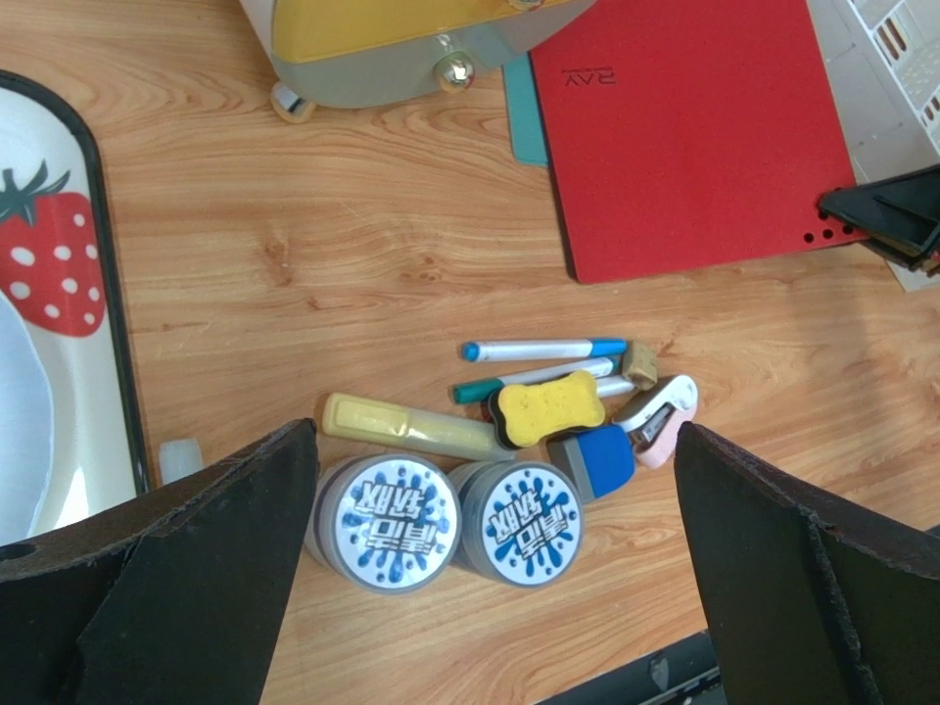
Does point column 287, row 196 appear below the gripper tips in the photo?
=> No.
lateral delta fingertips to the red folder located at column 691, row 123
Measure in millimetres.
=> 146 mm right or so.
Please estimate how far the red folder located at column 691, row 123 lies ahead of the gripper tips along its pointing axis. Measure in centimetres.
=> 37.1 cm along the approach axis.
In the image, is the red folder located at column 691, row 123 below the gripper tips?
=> No.
